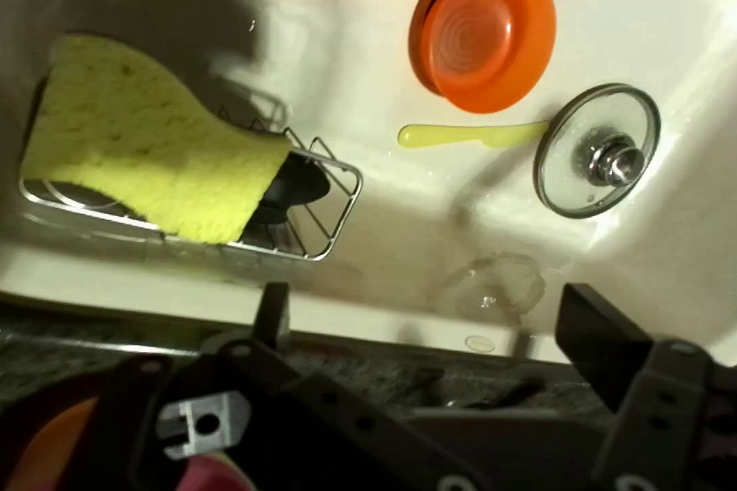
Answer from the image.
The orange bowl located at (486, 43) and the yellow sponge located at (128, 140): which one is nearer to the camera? The yellow sponge
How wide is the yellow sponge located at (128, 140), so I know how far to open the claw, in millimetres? Approximately 69 millimetres
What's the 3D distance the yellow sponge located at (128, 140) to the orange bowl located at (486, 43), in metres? Approximately 0.353 metres
